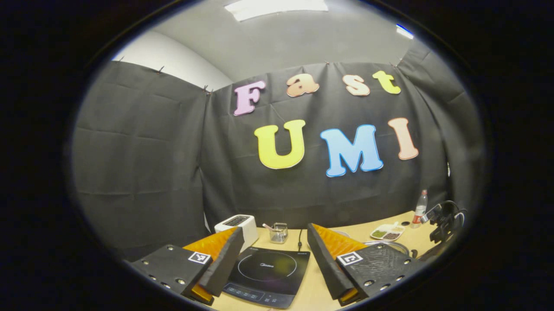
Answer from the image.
Looking through the camera, point 363,132 is about 29.3in away.
Between point 363,132 and point 201,225, the distance is 54.9in.
Measured from the camera, point 283,58 sits behind point 309,138 by 38.4in.
